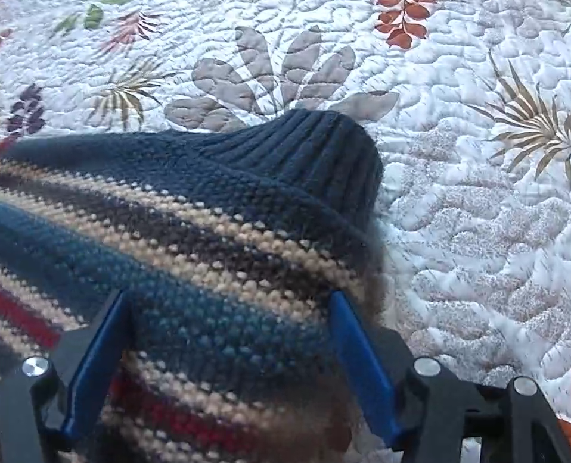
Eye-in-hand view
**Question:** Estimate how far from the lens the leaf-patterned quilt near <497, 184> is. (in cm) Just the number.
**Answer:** 18.8

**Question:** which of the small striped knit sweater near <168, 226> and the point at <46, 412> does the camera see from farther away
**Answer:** small striped knit sweater near <168, 226>

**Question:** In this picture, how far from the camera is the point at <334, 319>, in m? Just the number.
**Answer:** 0.117

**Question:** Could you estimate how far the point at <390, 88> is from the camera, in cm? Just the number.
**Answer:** 22.8

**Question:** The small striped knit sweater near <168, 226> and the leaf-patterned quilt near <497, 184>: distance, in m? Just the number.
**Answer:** 0.181

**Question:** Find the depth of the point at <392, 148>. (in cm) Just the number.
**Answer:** 21.0

